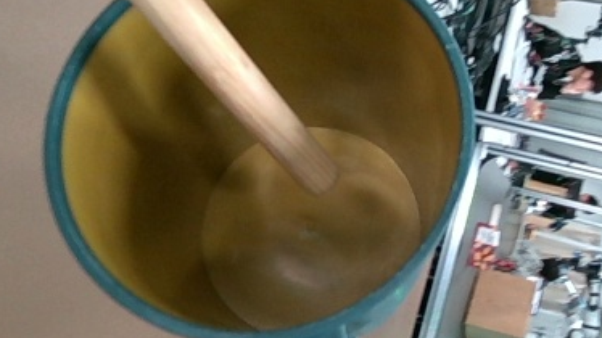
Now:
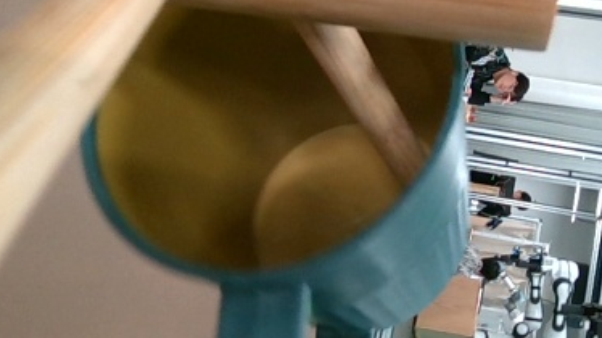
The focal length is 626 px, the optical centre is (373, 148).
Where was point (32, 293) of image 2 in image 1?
[24, 248]
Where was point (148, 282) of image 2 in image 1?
hidden
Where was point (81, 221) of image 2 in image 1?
hidden
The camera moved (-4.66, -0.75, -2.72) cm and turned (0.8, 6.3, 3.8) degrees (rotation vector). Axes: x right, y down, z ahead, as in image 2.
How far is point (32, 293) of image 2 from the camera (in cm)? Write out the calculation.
Match in image 1: (24, 248)
Lens distortion: small
With the camera's turn undone = (24, 248) rotated by (-0.8, -6.3, -3.8) degrees = (-65, 292)
Disparity in x = -65 − 32 = -97 px
Pixels from centre = -65 − 373 = -438 px
Depth = (focal length × move right − pixels from centre × move ahead) ÷ disparity = (626 × (-4.66) − (-438) × (-2.72)) ÷ (-97) = (-2917.16 − 1191.36) ÷ (-97) = -4108.52 ÷ (-97) = 42.4 cm
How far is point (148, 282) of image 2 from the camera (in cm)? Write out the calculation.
Match in image 1: hidden, so can't triangulate
Depth by eye ≈ 56.9 cm
